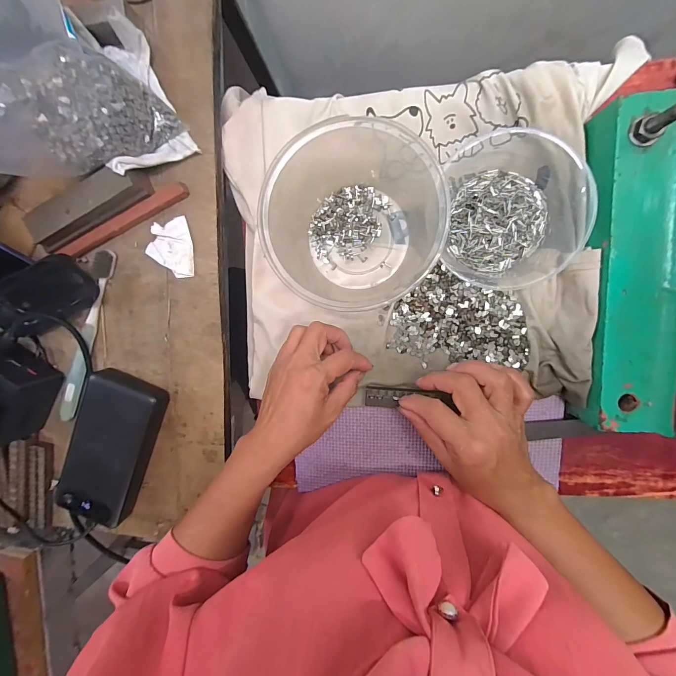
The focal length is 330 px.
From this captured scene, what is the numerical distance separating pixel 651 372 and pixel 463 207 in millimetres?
201

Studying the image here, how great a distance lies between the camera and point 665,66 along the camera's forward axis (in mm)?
278

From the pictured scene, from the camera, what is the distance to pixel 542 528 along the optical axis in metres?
0.266

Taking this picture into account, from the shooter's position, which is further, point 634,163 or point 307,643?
point 634,163

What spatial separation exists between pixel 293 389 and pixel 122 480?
8.22 inches

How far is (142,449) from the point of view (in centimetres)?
33.0

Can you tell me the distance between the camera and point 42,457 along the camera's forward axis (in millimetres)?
354

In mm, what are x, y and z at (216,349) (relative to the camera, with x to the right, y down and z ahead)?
(-120, 11, 321)

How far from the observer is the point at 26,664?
465 millimetres

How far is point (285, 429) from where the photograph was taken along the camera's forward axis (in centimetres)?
27.4

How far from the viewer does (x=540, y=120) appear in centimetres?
27.2

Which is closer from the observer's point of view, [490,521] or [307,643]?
[307,643]

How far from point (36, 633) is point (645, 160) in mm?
888

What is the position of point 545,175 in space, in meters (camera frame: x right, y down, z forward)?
(0.182, -0.142, 0.286)

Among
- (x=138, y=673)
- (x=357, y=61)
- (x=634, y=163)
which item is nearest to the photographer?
(x=138, y=673)

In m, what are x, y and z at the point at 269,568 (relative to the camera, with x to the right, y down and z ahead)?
(-0.048, 0.162, 0.230)

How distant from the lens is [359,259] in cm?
32.5

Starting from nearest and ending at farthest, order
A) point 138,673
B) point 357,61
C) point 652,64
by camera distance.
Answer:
point 138,673 → point 652,64 → point 357,61

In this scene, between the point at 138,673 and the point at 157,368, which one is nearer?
the point at 138,673

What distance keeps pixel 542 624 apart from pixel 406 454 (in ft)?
0.543

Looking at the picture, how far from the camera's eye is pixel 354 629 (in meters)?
0.179

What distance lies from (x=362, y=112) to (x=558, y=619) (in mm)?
411

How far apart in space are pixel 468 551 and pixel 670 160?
1.033 ft
